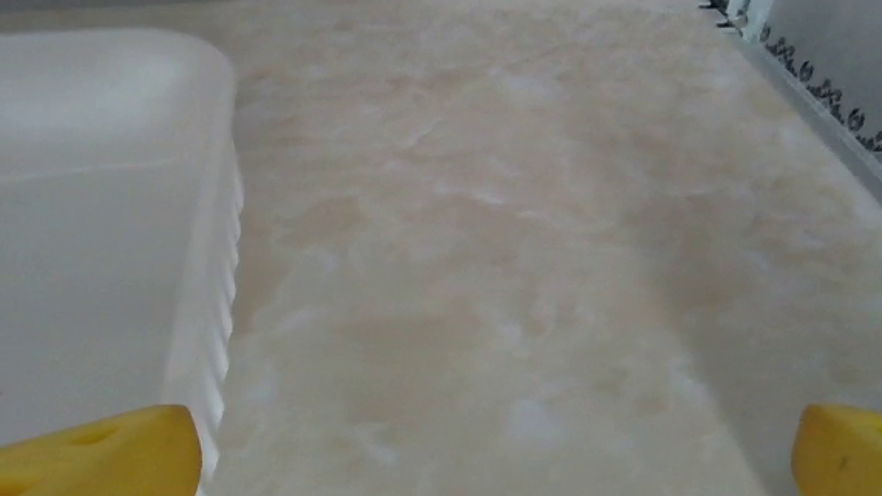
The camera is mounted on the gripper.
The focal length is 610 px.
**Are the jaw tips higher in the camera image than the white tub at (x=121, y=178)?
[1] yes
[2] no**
[2] no

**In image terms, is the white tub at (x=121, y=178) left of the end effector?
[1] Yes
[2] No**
[1] Yes

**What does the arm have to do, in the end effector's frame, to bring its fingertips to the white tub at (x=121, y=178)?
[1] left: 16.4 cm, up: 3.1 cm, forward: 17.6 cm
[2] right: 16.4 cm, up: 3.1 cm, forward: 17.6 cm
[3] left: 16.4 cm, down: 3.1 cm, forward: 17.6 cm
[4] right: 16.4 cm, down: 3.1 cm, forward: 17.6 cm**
[3] left: 16.4 cm, down: 3.1 cm, forward: 17.6 cm

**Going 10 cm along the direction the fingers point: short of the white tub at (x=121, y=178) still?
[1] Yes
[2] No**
[1] Yes

